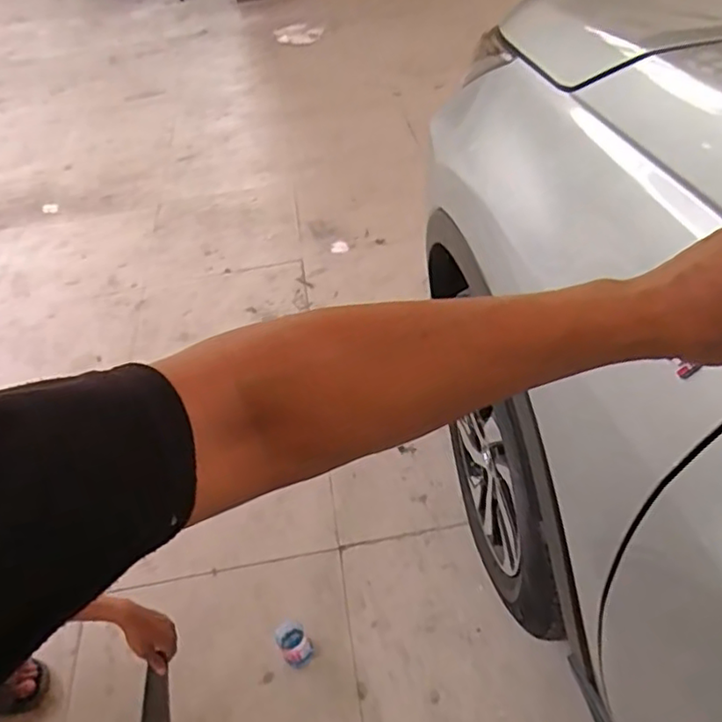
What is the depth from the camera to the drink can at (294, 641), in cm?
125.3
